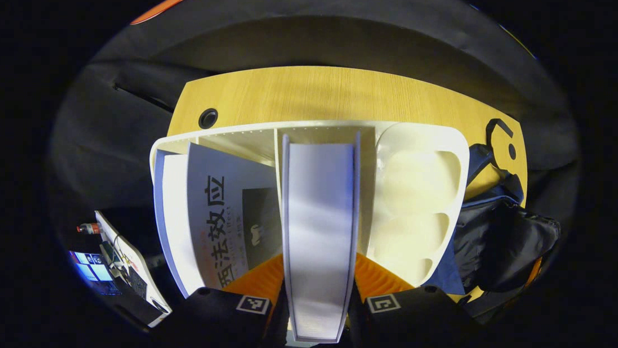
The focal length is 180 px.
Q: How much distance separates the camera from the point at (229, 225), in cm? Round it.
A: In this image, the depth of the point at (229, 225) is roughly 11 centimeters.
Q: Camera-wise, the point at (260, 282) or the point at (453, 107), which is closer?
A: Of the point at (260, 282) and the point at (453, 107), the camera is closer to the point at (260, 282).
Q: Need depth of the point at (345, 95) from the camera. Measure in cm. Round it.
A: The scene depth at the point at (345, 95) is 30 centimeters.
